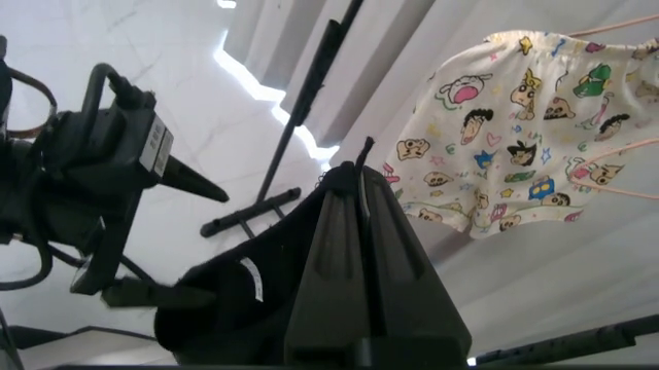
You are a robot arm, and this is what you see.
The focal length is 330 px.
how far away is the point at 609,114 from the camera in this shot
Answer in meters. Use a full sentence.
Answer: From where the picture was taken, the point at 609,114 is about 0.461 m away.
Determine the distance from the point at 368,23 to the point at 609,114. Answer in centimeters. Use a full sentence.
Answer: In the real scene, the point at 368,23 and the point at 609,114 are separated by 74.8 cm, point to point.
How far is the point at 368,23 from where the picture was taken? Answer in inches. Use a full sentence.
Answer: Along the camera's viewing axis, the point at 368,23 is 40.6 in out.
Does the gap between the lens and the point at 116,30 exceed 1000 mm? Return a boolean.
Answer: true
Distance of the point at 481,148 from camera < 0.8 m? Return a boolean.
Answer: true
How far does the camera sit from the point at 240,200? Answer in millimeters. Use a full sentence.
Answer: The camera sees the point at 240,200 at a depth of 1168 mm.
